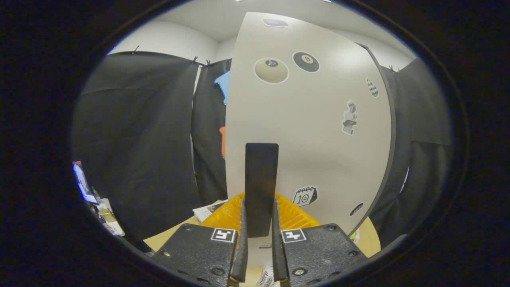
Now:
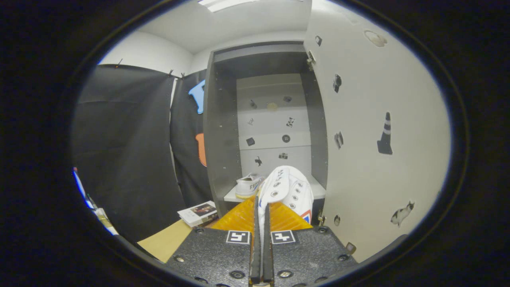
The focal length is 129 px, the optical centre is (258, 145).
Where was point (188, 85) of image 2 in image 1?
[214, 73]
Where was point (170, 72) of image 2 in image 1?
[194, 59]
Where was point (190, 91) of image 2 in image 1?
[216, 80]
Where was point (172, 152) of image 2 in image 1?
[192, 144]
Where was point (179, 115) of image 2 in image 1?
[202, 104]
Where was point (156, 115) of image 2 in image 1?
[177, 104]
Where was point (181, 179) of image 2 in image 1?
[199, 172]
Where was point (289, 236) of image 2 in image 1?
on the gripper
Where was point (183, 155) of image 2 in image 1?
[203, 147]
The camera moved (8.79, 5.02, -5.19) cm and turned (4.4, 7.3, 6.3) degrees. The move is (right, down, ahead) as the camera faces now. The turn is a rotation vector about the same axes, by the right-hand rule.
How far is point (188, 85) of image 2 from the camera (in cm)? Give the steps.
Same point in image 1: (214, 73)
Lens distortion: too large to triangulate
Depth by eye ≈ 94.4 cm
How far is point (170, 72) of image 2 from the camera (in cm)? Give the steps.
Same point in image 1: (194, 59)
Lens distortion: too large to triangulate
Depth by eye ≈ 83.6 cm
